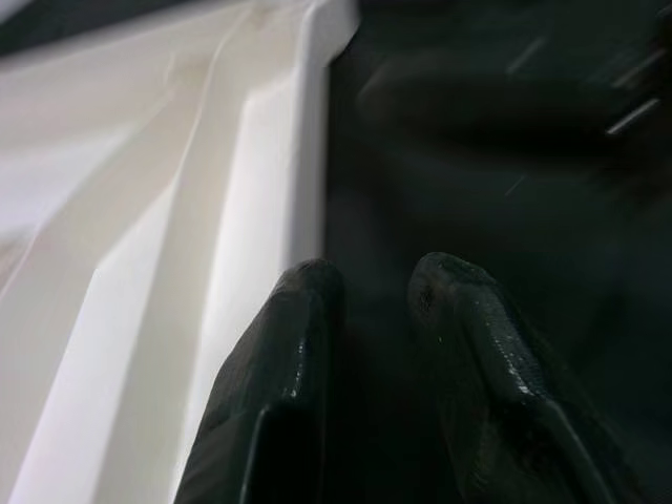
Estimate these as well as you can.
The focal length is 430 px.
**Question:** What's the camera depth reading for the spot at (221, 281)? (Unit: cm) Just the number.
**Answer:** 15.0

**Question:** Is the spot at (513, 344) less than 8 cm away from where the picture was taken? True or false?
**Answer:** True.

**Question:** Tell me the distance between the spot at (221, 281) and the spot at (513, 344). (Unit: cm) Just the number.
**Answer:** 11.0

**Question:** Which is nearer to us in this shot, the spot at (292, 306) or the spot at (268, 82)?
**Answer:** spot at (292, 306)

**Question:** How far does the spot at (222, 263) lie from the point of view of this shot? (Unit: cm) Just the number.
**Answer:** 15.5

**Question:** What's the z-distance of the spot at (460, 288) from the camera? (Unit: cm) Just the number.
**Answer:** 7.4

